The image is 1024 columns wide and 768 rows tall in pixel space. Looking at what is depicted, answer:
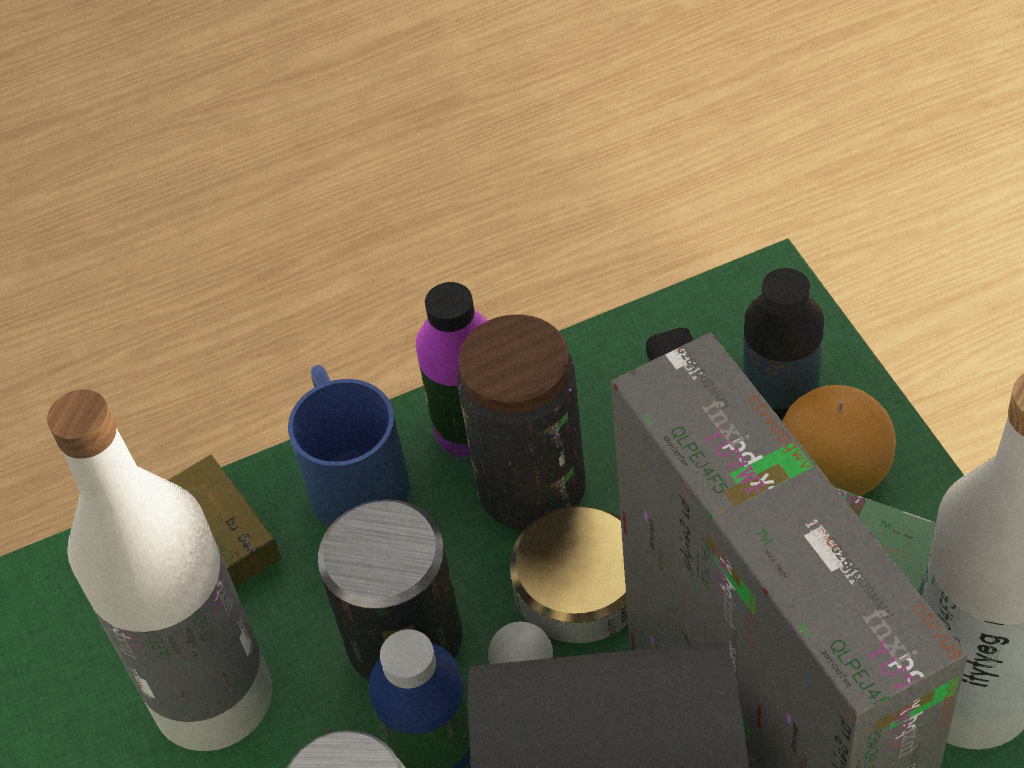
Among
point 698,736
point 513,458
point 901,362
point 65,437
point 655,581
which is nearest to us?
point 698,736

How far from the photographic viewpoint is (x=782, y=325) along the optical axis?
1136 millimetres

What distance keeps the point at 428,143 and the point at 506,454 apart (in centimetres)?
122.4

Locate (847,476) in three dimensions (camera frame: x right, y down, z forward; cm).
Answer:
(21.0, 5.8, 111.9)

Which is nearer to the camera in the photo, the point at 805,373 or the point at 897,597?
the point at 897,597

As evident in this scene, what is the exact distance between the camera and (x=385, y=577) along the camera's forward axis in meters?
1.031

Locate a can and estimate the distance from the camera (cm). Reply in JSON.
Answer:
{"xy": [571, 574], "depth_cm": 110.8}

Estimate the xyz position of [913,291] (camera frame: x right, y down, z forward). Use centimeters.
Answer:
(46.1, -10.6, 205.6)

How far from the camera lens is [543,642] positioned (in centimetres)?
108.3

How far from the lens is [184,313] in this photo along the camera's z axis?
2.132 metres

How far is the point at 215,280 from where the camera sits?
2.159 metres

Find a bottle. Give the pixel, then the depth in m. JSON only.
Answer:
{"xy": [783, 340], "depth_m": 1.140}

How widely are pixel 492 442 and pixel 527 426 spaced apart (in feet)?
0.100

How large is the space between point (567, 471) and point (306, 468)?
6.52 inches

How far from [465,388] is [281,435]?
96.5cm

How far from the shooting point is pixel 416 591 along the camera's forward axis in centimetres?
102.6

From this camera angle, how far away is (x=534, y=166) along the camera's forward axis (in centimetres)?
222.6

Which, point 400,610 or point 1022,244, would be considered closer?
point 400,610

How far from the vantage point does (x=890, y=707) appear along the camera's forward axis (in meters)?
0.784
